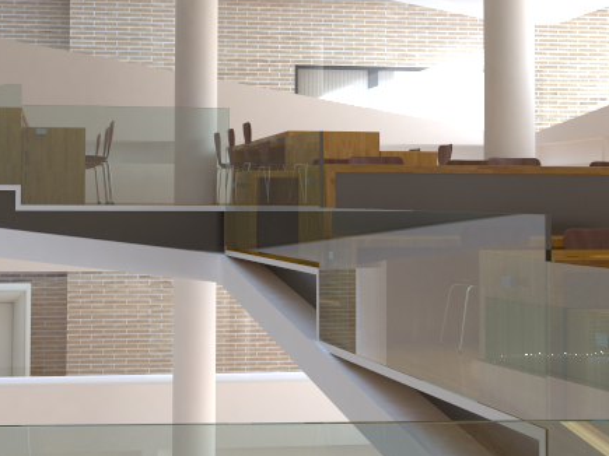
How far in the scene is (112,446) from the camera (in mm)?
3281

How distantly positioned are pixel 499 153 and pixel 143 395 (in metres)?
5.59

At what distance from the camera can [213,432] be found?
3.31 meters

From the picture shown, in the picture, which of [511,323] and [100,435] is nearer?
[100,435]

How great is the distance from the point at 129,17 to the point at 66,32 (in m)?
0.75

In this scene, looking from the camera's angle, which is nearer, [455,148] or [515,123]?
[515,123]

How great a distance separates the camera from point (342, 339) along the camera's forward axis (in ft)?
22.4

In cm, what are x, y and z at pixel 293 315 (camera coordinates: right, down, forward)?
(-7, 55, 790)

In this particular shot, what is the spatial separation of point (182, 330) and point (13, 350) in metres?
2.72

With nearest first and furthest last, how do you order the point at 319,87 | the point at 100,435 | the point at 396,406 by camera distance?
the point at 100,435
the point at 396,406
the point at 319,87

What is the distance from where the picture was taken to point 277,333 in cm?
801

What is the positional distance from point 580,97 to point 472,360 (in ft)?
29.3

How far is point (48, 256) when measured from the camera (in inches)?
373

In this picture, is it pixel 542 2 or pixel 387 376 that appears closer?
pixel 387 376

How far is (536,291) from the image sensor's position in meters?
4.59

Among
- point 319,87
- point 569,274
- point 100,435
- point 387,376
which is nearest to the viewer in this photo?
point 100,435

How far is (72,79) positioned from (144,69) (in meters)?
0.83

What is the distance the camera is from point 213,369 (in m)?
12.4

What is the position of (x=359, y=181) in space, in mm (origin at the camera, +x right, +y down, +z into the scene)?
(318, -277, 7297)

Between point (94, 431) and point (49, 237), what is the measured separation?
6.36m

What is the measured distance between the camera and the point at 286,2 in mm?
14528

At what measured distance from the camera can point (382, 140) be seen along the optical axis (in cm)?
1455

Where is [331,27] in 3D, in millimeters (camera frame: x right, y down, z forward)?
(315, -2385, 14648)
